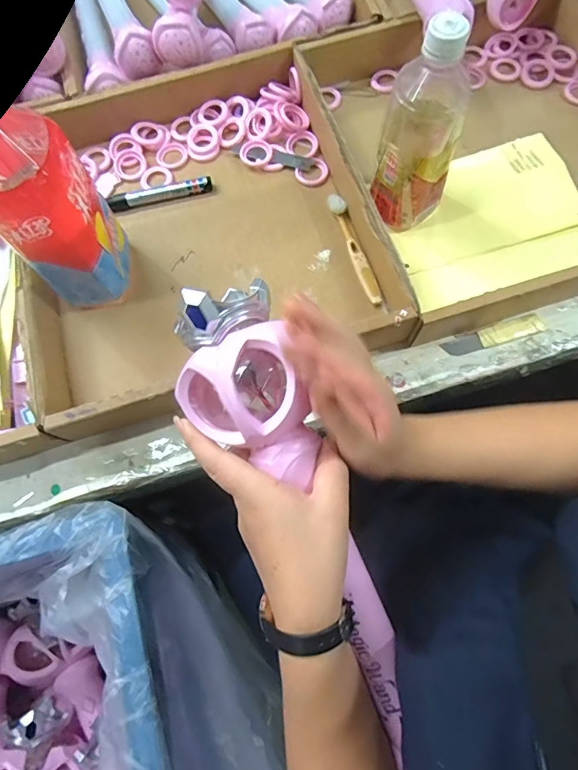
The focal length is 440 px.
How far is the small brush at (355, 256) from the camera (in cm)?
47.1
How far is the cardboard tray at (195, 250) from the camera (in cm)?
46.5
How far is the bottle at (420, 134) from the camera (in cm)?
40.3
